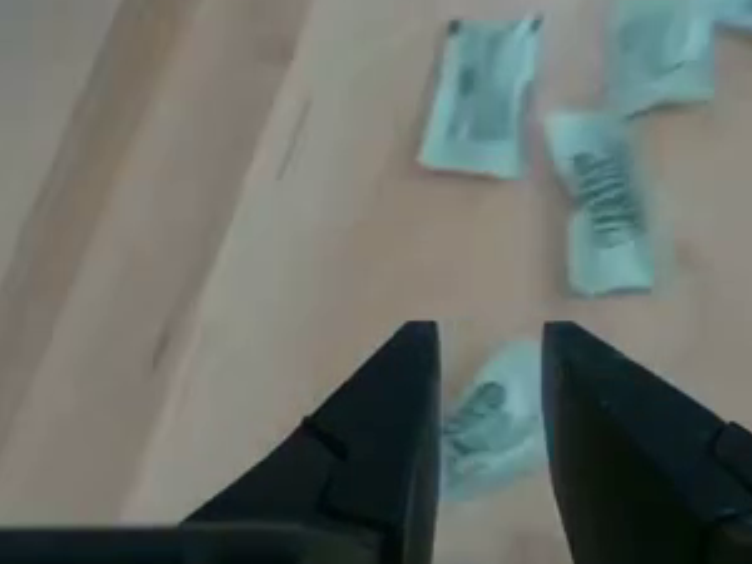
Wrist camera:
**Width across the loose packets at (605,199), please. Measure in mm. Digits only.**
22

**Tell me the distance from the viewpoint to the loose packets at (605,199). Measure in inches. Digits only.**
9.9

